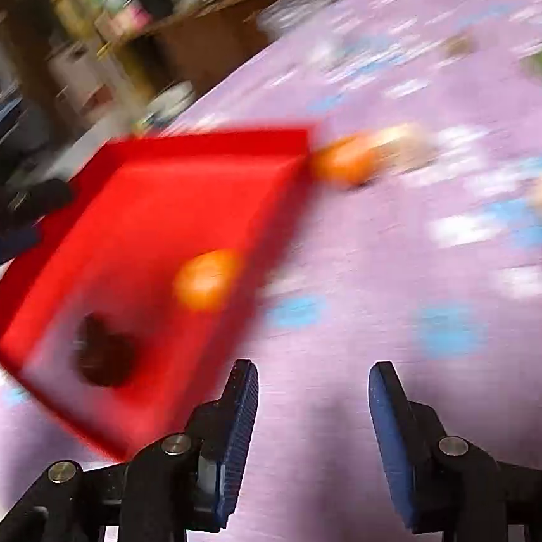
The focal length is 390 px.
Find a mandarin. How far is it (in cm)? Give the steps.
Pixel: (207, 280)
Endpoints: (190, 309), (219, 249)
Size in pixels = sqrt((219 - 190)^2 + (309 - 249)^2) = 67 px
Actual size ≈ 3.5 cm
Distance = focal length * actual size / size in pixels = 390 * 3.5 / 67 = 20.4 cm
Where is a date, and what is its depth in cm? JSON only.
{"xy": [104, 349], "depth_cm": 18.9}
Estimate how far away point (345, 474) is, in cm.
14.3
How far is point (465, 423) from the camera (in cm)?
14.1
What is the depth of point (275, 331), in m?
0.199
